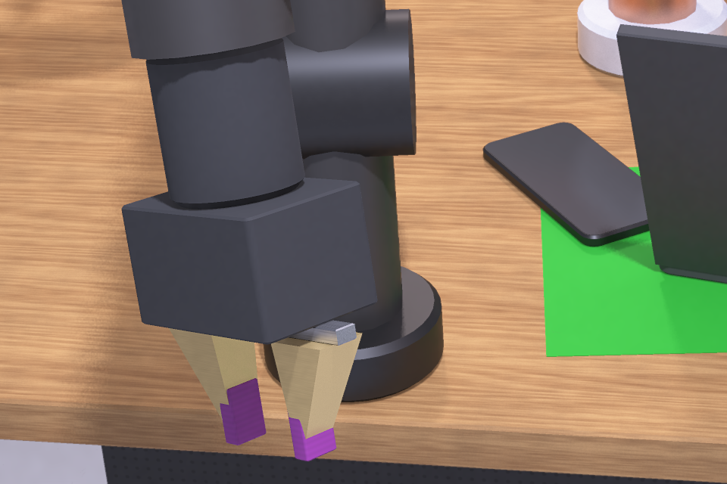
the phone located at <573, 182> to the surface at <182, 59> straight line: 635 millimetres
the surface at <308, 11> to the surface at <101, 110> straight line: 449 millimetres
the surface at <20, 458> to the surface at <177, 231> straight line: 1897 millimetres
